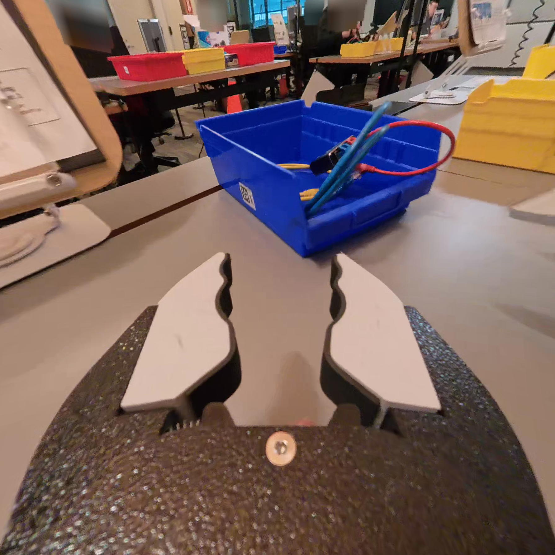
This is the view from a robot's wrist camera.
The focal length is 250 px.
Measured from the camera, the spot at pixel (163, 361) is 3 in away.
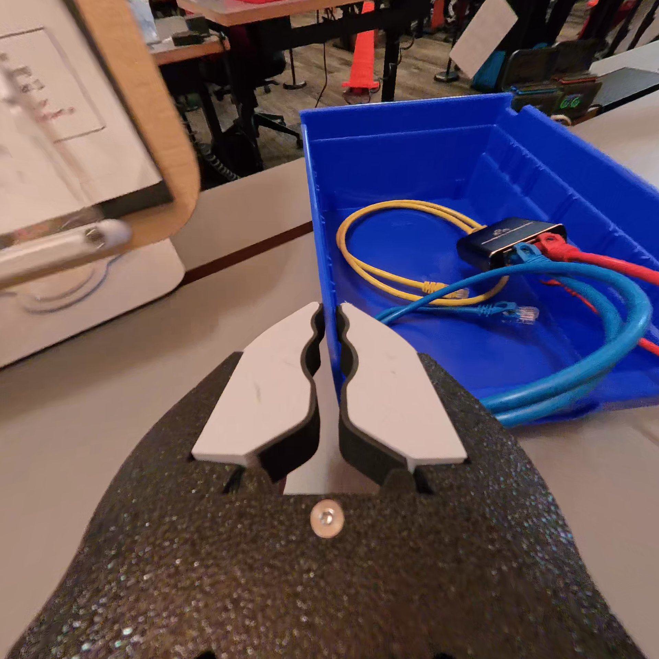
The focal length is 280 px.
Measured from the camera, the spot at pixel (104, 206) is 7 in away.
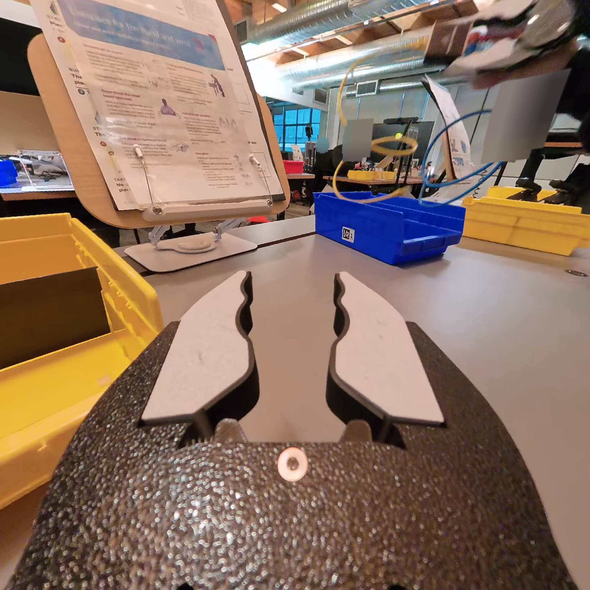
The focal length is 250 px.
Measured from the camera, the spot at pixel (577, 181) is 88 in away.
